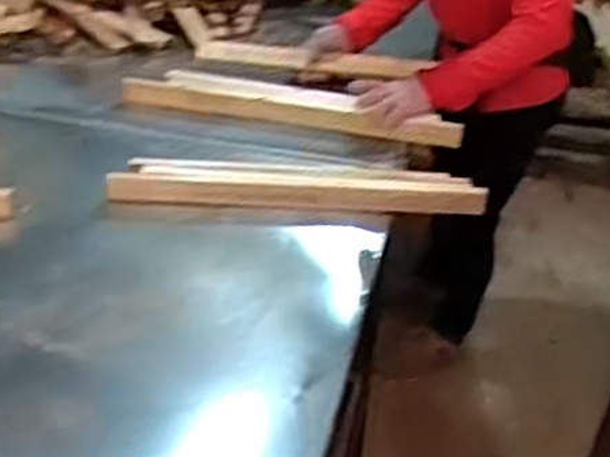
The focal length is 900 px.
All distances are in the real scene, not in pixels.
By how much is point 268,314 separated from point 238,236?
0.708 ft

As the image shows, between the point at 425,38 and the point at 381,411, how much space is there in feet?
2.831

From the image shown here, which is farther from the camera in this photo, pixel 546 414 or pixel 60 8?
pixel 546 414

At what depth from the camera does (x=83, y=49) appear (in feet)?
5.831

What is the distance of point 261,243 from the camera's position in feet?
4.328

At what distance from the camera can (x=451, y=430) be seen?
6.597 ft

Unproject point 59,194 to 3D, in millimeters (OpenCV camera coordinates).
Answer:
(-381, -53, 1373)

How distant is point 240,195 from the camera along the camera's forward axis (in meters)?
1.345

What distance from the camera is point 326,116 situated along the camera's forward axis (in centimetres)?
154.4

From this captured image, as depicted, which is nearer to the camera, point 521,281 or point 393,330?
point 393,330

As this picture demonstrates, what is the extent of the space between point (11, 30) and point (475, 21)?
85.2 cm

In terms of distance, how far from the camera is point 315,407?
987 millimetres

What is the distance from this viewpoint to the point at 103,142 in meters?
1.414

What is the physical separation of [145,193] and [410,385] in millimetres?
1001

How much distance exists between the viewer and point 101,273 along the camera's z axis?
1.195m

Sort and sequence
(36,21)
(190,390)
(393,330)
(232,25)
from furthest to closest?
(393,330) → (232,25) → (36,21) → (190,390)

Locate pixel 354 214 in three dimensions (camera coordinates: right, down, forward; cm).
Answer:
(7.4, -2.1, 135.3)

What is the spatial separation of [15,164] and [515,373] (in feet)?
4.589

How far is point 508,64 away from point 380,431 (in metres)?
0.950

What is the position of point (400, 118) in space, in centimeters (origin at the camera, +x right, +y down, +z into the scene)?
(16.1, -18.7, 152.5)

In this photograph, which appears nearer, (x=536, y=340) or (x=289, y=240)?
(x=289, y=240)

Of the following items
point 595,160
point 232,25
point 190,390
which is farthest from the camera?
point 595,160

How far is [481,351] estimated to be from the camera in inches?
92.92
